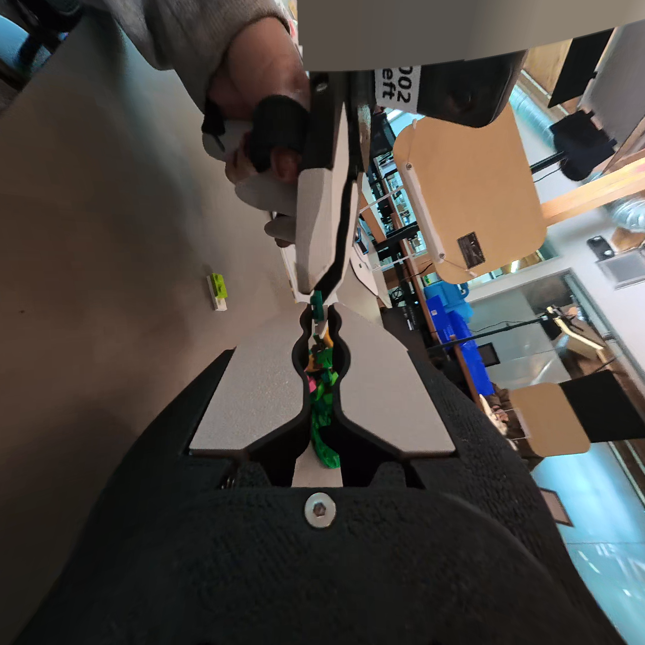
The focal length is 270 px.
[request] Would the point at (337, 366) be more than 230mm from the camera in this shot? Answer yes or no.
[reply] no
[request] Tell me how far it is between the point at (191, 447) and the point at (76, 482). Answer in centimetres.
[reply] approx. 6.6cm
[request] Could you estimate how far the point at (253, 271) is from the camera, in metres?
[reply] approx. 0.232m
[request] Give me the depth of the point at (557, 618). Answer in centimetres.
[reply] approx. 3.9cm
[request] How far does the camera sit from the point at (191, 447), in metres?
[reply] approx. 0.064m
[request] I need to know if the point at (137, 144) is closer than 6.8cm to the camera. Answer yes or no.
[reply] no
